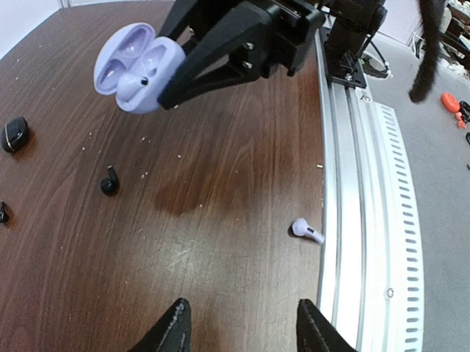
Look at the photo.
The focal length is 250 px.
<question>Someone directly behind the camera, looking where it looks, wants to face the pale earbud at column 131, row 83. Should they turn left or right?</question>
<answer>left</answer>
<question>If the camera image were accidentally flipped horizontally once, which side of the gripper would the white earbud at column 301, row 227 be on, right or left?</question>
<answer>left</answer>
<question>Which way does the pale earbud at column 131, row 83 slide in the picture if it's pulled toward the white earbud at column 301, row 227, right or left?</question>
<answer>right</answer>
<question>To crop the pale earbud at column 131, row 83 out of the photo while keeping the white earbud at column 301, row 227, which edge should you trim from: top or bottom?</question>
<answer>top</answer>
